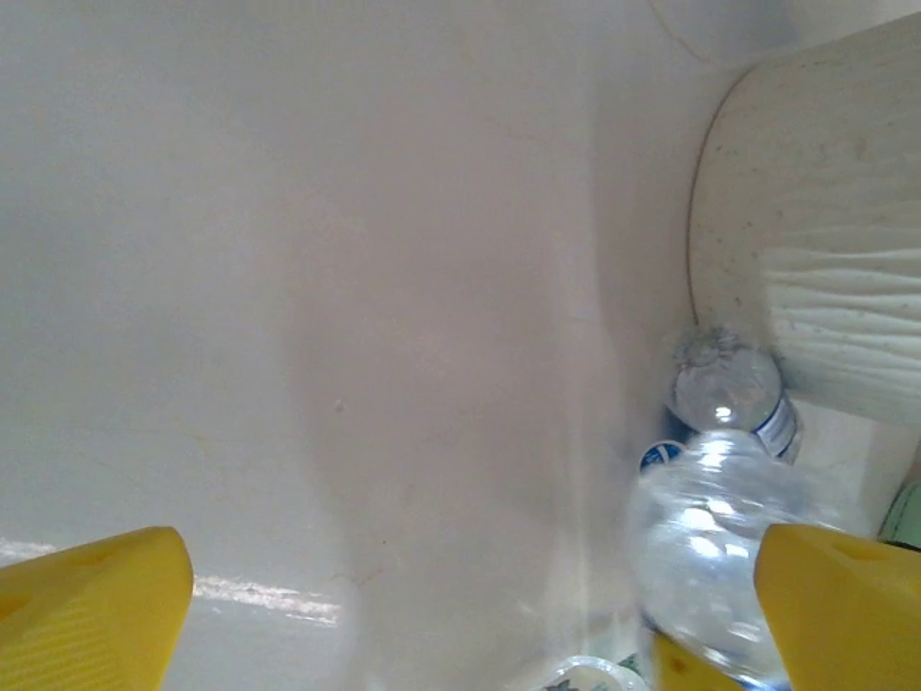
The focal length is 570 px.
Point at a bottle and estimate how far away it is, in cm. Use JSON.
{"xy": [724, 377], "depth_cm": 28.2}
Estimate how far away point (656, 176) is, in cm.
30.4
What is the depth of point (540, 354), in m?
0.267
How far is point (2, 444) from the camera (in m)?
0.149
